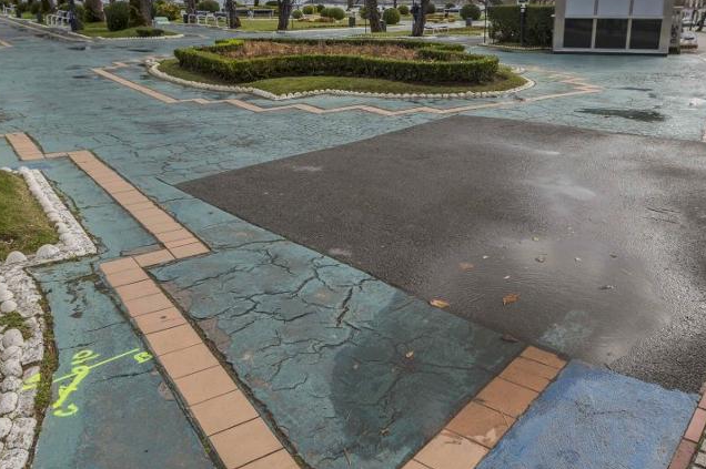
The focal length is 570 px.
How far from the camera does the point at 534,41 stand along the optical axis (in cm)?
2471

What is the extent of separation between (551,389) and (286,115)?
27.4ft

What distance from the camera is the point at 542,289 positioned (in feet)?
13.0

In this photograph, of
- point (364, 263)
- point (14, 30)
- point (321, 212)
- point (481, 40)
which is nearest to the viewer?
point (364, 263)

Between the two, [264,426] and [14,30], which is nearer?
[264,426]

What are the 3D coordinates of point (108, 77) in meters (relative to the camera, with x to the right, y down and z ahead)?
(-6.41, -4.29, 15.77)

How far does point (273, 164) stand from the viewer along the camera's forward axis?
23.8 ft

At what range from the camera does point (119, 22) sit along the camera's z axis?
2987cm

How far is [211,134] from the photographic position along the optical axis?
9063 millimetres

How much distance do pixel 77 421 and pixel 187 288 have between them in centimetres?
135

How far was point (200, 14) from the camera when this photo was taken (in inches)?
1710

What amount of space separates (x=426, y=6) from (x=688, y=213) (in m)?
28.4

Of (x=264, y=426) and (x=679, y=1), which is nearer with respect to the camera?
(x=264, y=426)

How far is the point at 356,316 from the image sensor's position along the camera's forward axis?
3.79 metres

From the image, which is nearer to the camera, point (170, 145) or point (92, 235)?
point (92, 235)

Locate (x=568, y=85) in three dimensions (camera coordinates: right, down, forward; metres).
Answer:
(5.47, -3.78, 13.62)

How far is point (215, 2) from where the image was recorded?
5509 centimetres

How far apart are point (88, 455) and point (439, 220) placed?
133 inches

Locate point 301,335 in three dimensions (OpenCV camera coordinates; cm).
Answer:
(-29, 60, 363)

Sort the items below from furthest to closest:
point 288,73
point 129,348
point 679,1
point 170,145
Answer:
point 679,1
point 288,73
point 170,145
point 129,348

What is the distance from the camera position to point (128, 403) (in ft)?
10.2

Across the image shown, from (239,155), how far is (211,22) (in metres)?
37.4

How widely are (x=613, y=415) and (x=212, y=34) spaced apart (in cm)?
3078
